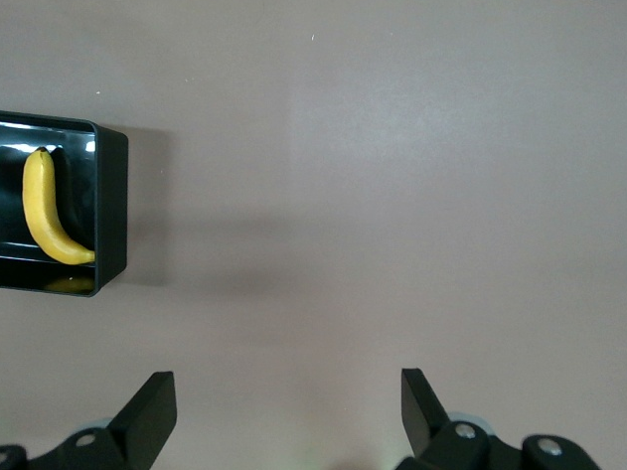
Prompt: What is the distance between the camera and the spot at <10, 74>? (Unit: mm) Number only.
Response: 581

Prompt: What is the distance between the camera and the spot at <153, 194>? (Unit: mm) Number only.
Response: 606

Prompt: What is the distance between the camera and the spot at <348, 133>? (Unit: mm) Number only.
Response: 580

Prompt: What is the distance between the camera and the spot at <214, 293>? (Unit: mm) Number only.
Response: 633

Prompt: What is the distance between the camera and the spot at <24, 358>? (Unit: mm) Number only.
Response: 667

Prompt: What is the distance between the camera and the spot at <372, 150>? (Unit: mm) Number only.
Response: 583

